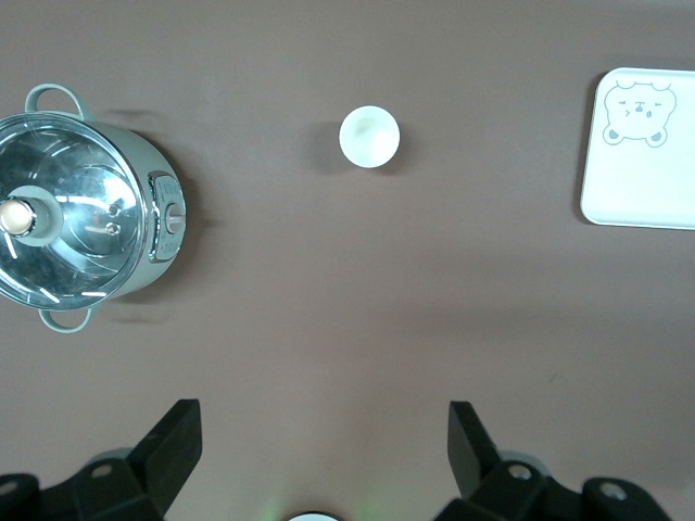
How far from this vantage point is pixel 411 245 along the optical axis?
64.3cm

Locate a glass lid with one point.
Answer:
[75, 213]

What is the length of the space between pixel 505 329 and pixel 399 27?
1.566ft

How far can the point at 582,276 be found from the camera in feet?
2.117

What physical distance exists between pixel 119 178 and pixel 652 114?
754 mm

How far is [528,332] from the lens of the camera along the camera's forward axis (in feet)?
2.169

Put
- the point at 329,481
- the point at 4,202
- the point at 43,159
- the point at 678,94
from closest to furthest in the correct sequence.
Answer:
1. the point at 4,202
2. the point at 43,159
3. the point at 678,94
4. the point at 329,481

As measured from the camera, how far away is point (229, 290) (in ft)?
2.163

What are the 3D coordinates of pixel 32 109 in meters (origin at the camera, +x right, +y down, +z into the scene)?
(-0.399, -0.196, 0.523)

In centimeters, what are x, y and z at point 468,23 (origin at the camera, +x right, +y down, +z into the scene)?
(16.7, -34.3, 59.2)

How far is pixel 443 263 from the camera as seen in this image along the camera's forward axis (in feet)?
2.121

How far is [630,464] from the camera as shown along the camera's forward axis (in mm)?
693

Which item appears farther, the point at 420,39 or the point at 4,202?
the point at 420,39

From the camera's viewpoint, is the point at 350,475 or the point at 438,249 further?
the point at 350,475

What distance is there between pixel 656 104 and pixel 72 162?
32.26 inches

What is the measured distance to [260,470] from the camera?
707mm

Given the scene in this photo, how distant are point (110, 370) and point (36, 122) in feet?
1.283

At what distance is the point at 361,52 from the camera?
23.65 inches
